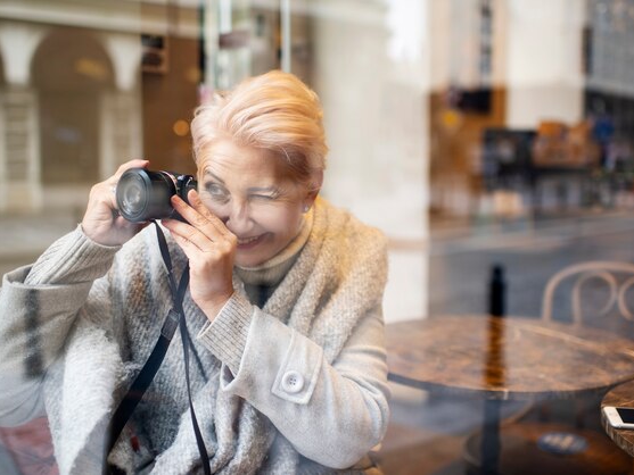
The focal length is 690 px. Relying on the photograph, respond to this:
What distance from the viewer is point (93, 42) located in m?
1.36

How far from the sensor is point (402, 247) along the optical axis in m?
5.52

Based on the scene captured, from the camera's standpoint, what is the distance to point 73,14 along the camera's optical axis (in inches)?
53.3

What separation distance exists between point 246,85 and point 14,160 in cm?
59

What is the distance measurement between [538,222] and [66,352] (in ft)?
18.4

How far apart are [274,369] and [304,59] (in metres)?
1.87

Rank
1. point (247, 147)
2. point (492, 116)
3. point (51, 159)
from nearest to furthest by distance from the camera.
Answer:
point (247, 147) < point (51, 159) < point (492, 116)

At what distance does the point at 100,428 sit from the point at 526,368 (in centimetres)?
110

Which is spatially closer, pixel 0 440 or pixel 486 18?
pixel 0 440

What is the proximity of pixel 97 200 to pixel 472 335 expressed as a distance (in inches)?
52.4

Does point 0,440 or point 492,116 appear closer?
point 0,440

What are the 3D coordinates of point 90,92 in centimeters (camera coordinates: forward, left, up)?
(133, 44, 28)

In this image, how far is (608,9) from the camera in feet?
14.2

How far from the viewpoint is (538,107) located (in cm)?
568

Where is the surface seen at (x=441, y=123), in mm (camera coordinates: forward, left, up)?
(6749, -1218, 1123)

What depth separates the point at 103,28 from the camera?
134cm

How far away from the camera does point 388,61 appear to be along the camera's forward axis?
4.61 meters

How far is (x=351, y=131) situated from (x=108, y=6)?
9.27ft

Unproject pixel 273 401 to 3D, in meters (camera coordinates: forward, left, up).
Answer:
(0.91, 0.06, -0.22)

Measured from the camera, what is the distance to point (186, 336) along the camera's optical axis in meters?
0.97

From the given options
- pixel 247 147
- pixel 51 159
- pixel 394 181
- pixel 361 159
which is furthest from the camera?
pixel 394 181

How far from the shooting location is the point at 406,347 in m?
1.82

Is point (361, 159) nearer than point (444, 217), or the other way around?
point (361, 159)
